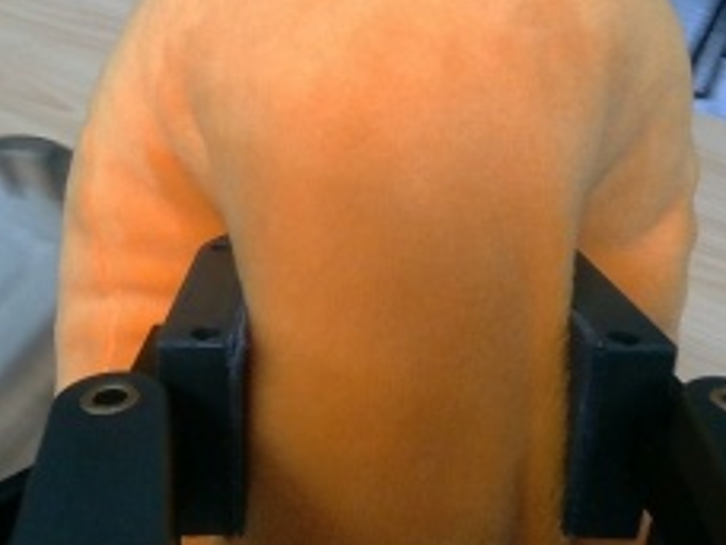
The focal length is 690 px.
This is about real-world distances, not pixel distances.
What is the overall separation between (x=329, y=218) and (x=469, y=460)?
0.034m

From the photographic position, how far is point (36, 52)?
490 millimetres

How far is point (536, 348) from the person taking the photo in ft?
0.279

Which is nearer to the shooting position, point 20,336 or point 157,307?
point 157,307

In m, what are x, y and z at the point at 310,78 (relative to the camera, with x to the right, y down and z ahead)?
(-0.006, -0.022, 0.078)

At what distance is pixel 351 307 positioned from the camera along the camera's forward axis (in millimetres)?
81

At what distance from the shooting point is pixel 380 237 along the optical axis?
0.263 ft

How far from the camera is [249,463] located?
86 millimetres

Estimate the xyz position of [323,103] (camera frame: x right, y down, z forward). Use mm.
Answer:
(-5, -19, 78)

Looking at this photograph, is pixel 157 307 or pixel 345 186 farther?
pixel 157 307

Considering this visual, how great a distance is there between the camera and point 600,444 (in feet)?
0.276

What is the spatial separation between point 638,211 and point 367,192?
54mm

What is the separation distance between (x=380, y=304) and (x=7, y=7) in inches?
22.42

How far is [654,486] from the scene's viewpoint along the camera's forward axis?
0.267ft

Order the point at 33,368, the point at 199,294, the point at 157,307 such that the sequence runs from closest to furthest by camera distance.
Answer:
1. the point at 199,294
2. the point at 157,307
3. the point at 33,368

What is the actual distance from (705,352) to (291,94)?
13.07 inches

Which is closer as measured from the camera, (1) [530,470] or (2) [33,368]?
(1) [530,470]

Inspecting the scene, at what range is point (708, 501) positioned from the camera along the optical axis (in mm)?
67

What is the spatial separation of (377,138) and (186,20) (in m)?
0.031

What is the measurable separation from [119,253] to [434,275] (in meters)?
0.051

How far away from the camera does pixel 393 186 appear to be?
0.079 m

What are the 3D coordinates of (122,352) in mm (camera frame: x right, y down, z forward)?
(-37, 12, 106)

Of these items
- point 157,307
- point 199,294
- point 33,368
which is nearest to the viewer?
point 199,294
